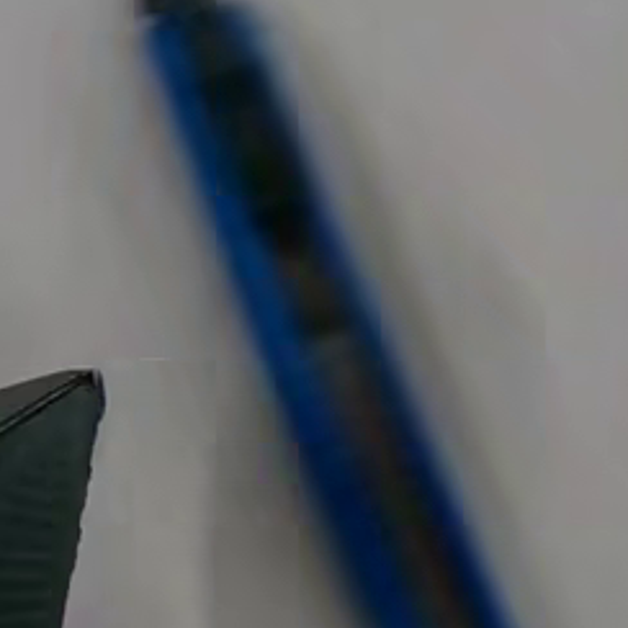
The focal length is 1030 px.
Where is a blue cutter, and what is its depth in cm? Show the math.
Pixel: (343, 397)
Endpoints: (296, 458), (415, 408)
Size in pixels = sqrt((415 - 296)^2 + (458 - 408)^2) = 129 px
True size: about 1.6 cm
Depth = focal length * true size / size in pixels = 1030 * 1.6 / 129 = 12.8 cm
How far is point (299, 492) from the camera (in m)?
0.13
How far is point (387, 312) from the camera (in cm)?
14.0
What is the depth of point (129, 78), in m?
0.14
